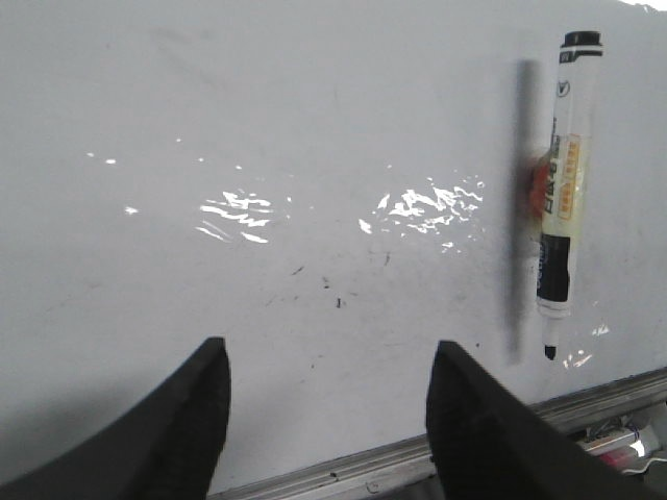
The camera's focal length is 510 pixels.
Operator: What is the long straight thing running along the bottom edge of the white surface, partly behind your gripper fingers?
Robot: It is a grey, metallic-looking rail that edges the white surface.
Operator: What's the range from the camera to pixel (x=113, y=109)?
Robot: Approximately 0.149 m
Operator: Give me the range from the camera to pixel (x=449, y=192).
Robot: Approximately 0.210 m
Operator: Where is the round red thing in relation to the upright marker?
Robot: Behind the marker
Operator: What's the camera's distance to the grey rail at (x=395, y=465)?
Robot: Approximately 0.219 m
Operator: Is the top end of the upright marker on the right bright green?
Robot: No, the top end of that marker is black.
